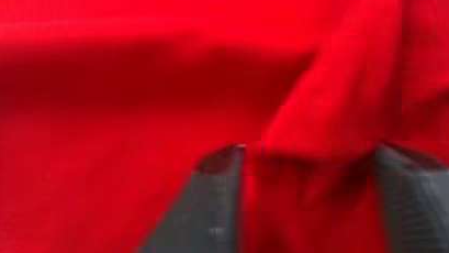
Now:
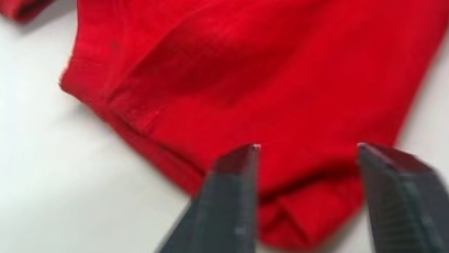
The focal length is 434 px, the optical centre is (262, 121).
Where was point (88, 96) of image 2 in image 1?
out of view
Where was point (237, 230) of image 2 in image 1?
on the gripper
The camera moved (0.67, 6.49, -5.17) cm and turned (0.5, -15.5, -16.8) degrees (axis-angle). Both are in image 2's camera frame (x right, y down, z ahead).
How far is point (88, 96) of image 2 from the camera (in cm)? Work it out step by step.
Same point in image 1: out of view, so can't triangulate
Estimated depth ≈ 16.0 cm
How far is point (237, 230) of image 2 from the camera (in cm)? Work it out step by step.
Same point in image 1: it moves with the camera, so can't triangulate
Estimated depth ≈ 6.5 cm
